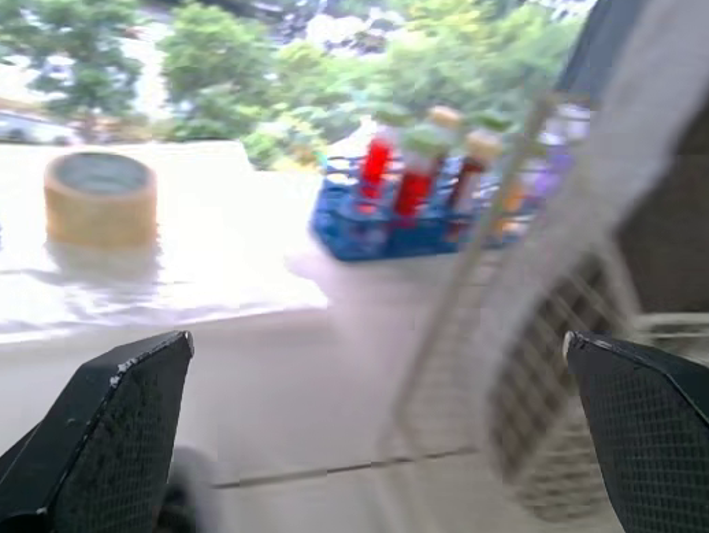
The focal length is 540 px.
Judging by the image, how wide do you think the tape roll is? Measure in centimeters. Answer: 7.6
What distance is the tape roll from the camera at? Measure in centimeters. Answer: 39.4
